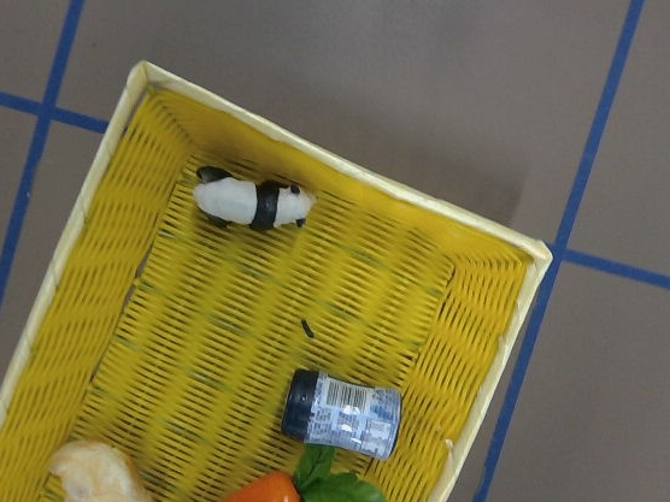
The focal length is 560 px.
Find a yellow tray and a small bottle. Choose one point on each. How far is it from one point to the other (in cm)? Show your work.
Yellow tray: pixel (163, 346), depth ≈ 41.7 cm
Small bottle: pixel (328, 411), depth ≈ 37.7 cm
Difference across the image ≈ 12.9 cm
Depth difference = 41.7 − 37.7 = 4.0 cm
Distance = √(difference across the image² + depth difference²) = √(12.9² + 4.0²) = 13.5 cm
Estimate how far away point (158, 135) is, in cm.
37.6
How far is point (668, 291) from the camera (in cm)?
43.8
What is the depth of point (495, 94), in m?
0.424
